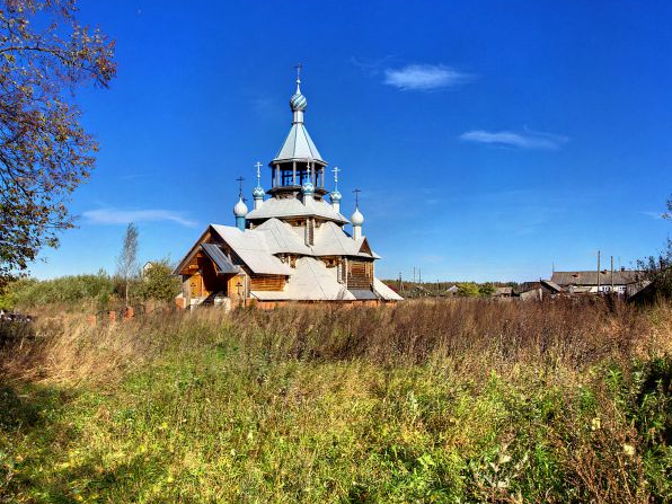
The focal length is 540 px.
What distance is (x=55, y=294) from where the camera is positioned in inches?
1197

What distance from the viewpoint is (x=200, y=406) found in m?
7.06

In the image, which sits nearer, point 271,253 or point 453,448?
point 453,448

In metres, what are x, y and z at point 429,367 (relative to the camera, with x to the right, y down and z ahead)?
(1.52, 1.90, 9.18)

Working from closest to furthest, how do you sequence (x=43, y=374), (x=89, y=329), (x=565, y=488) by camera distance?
(x=565, y=488)
(x=43, y=374)
(x=89, y=329)

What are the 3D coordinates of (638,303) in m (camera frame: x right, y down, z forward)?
(10.74, 1.82, 20.30)

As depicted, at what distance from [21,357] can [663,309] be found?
15.6 m

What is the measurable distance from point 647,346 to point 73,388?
10552 mm

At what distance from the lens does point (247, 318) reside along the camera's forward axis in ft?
45.5

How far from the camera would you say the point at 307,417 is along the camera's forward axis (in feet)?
21.9

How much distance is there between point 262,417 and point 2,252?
5063 mm

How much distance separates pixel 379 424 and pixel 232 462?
1.96 metres

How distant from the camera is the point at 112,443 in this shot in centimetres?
607

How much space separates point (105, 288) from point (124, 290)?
129 cm

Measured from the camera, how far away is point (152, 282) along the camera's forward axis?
34.0 metres

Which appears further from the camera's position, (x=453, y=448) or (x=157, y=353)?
(x=157, y=353)

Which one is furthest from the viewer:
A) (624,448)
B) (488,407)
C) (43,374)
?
(43,374)

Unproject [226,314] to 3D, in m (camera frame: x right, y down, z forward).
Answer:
(-3.04, 1.70, 14.65)

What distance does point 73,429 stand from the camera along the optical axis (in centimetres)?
658

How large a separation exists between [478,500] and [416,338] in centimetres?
663

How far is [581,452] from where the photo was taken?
4319 millimetres

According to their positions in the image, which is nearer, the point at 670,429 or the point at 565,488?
the point at 565,488

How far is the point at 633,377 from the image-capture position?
7.90 m
